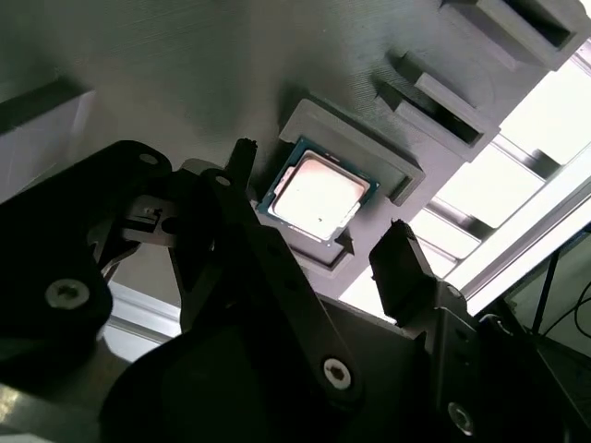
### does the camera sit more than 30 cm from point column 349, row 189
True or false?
false

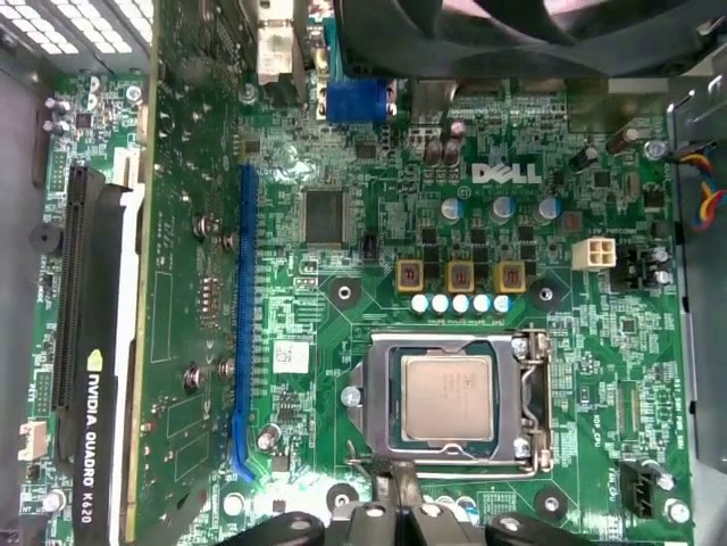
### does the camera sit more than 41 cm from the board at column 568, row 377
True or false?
false

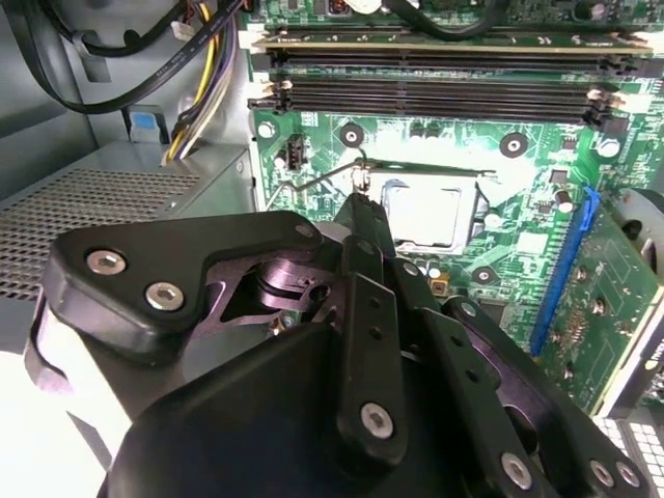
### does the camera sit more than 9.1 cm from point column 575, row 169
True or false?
true

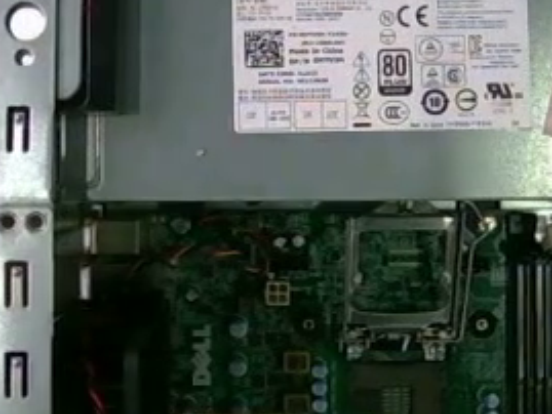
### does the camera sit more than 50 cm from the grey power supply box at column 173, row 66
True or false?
false

